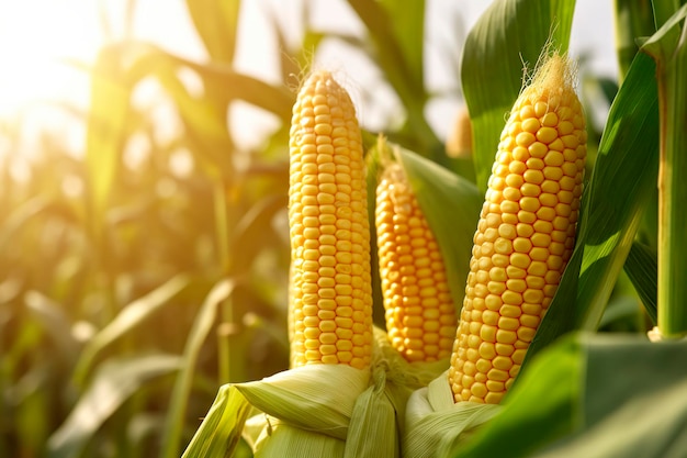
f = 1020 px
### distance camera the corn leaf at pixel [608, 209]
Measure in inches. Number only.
20.5

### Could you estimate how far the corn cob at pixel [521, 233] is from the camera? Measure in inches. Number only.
20.7

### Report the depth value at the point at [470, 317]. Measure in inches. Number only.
21.3

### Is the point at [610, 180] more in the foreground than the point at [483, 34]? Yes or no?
Yes.

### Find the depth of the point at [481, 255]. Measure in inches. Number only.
21.2

